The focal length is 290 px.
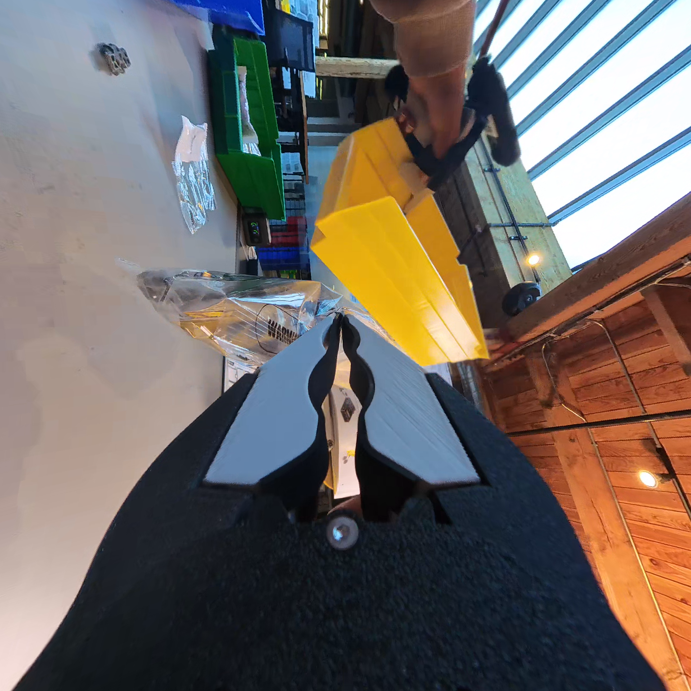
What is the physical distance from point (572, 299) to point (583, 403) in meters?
1.253

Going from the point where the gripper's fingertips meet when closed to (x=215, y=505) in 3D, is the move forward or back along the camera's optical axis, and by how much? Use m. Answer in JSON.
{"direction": "back", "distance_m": 0.093}

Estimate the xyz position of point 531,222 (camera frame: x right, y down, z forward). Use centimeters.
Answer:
(238.2, -157.3, 372.2)

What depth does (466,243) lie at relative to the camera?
168.86 inches

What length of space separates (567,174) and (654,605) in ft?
15.575

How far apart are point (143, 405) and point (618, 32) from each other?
20.437 ft

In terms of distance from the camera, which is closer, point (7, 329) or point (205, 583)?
point (205, 583)

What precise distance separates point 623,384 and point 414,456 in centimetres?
339.3

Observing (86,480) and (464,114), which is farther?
(464,114)

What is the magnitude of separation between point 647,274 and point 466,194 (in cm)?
324.4

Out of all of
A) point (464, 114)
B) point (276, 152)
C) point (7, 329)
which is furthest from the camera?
point (276, 152)

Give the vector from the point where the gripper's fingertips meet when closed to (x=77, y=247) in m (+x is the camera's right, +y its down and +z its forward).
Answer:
(-0.174, -0.049, 0.035)

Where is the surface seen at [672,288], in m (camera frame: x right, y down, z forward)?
(2.226, -0.386, 1.972)

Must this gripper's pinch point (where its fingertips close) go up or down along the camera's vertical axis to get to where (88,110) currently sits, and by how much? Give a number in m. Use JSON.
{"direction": "up", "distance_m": 0.154}

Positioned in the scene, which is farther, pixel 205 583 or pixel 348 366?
pixel 348 366

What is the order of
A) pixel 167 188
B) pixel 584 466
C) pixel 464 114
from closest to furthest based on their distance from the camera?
pixel 167 188
pixel 464 114
pixel 584 466

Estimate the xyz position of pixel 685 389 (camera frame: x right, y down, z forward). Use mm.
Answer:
(2428, 312, 2071)

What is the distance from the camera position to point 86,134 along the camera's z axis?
20.3 cm

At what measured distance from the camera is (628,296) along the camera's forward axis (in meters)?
2.065

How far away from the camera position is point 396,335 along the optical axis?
403 millimetres

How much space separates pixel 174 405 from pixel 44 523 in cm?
15.5

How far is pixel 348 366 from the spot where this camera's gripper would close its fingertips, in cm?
3.1

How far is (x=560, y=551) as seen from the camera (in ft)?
0.174

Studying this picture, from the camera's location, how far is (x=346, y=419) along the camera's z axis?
48.3cm

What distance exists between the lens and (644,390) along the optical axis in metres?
2.324

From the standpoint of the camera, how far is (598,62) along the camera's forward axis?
3.755 metres

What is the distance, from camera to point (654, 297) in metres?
1.991
